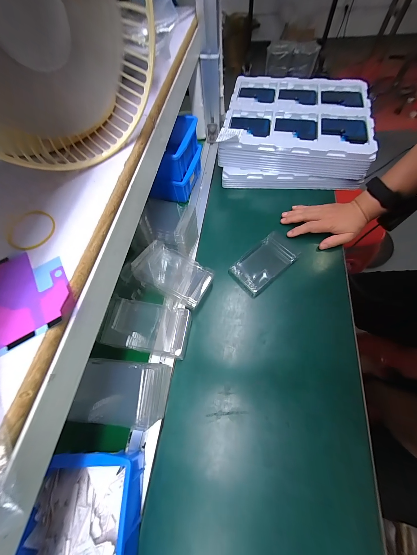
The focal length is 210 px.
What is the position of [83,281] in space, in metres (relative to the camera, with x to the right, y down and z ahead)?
(-0.107, 0.004, 0.179)

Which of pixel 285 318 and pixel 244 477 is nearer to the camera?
pixel 244 477

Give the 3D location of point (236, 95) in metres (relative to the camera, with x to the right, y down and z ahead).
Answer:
(0.073, -0.468, 0.541)

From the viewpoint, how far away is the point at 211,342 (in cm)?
35.4

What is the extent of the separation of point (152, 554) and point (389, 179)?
651 millimetres

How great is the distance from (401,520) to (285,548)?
0.307m

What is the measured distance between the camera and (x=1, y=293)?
169 millimetres

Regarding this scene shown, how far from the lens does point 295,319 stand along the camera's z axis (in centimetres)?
36.7

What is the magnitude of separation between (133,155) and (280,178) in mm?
365

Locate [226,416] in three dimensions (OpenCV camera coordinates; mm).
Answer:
(26, 205, 310)

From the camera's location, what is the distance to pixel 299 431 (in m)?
0.297

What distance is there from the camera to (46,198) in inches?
8.44

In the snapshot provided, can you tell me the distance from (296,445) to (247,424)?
0.070m

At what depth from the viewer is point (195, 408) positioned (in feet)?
1.037

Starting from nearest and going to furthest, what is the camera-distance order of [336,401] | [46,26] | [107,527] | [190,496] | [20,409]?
[20,409] → [46,26] → [107,527] → [190,496] → [336,401]

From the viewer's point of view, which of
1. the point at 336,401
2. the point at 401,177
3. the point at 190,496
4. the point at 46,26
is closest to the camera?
the point at 46,26

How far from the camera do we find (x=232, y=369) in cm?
34.0

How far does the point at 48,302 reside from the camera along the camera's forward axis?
163 millimetres

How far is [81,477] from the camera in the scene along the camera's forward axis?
0.265 metres

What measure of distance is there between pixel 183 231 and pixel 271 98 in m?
0.465

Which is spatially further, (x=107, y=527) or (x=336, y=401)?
(x=336, y=401)

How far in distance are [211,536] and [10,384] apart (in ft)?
1.003
